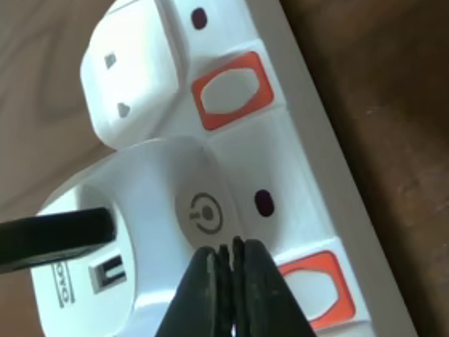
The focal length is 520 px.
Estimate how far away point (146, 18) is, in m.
0.158
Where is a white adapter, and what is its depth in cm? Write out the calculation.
Pixel: (226, 169)
Opposite edges: (33, 285), (342, 157)
Span in pixels = √((342 - 33)² + (285 - 157)²) = 334 px
Physical span ≈ 9.2 cm
Depth = focal length · physical span / span in pixels = 520 · 9.2 / 334 = 14.3 cm
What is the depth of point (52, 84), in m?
0.261
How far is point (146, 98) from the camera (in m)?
0.160
